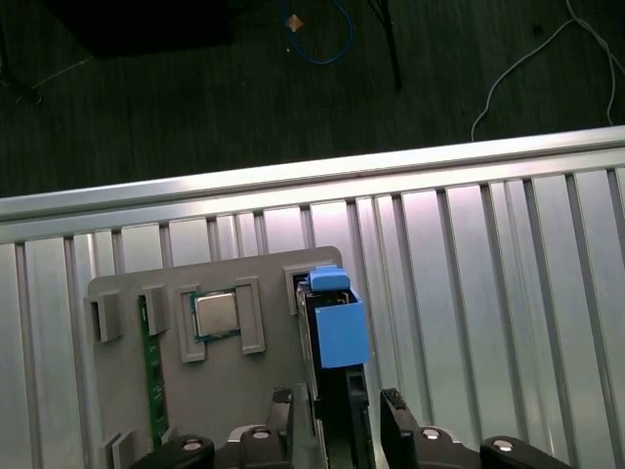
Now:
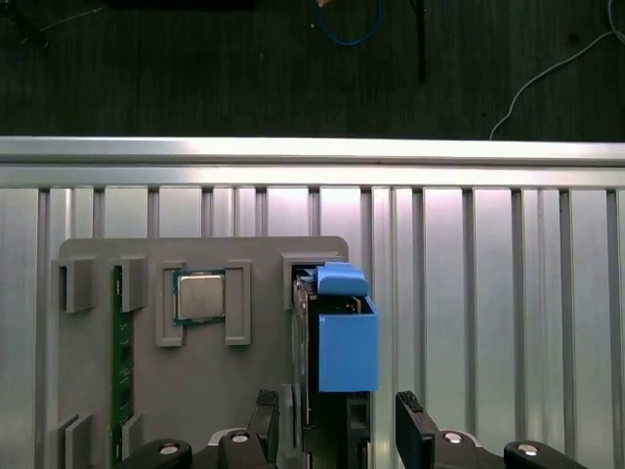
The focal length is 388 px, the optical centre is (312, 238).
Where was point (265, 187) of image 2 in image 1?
[261, 210]
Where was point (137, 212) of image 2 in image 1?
[151, 247]
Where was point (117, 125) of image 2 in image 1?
[114, 167]
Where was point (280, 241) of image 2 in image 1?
[280, 256]
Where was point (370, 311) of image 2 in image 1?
[355, 300]
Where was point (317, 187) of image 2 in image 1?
[307, 204]
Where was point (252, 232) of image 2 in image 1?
[255, 251]
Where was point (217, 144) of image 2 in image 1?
[214, 178]
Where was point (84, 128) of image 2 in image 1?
[83, 174]
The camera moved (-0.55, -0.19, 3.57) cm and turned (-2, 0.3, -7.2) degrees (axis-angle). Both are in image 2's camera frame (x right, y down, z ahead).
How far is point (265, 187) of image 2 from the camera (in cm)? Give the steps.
Same point in image 1: (261, 210)
Lens distortion: small
Corrected for the turn = (261, 210) rotated by (2, -0.3, 7.2) degrees = (264, 190)
Disparity in y = 190 - 187 = 3 px, too small to triangulate
Estimated depth ≈ 29.0 cm
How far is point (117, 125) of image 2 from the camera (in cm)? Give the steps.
Same point in image 1: (114, 167)
Lens distortion: small
Corrected for the turn = (114, 167) rotated by (2, -0.3, 7.2) degrees = (121, 128)
Disparity in x = 121 - 117 = 4 px, too small to triangulate
Estimated depth ≈ 108.6 cm
